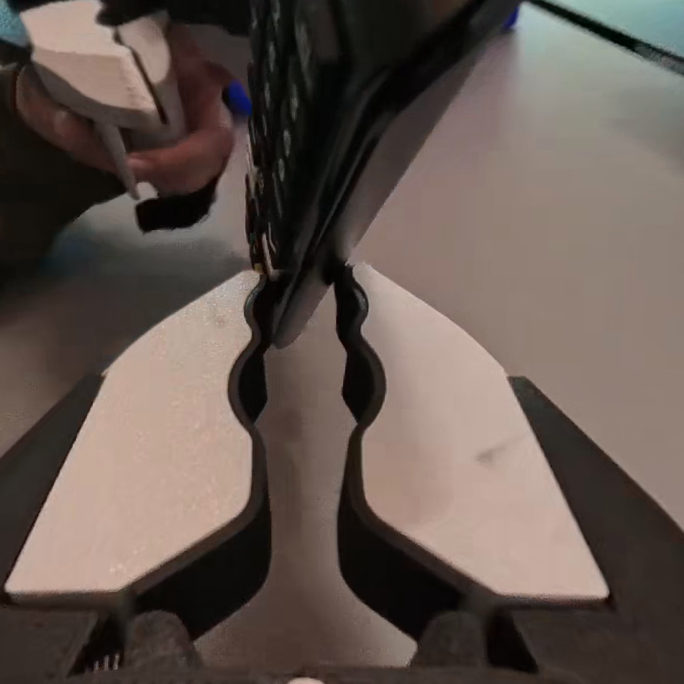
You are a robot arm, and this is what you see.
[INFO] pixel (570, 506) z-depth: 3 inches
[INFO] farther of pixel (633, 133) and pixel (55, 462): pixel (633, 133)
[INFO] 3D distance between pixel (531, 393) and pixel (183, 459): 2 inches
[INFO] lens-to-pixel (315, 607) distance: 8 inches
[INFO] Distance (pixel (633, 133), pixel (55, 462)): 16 inches
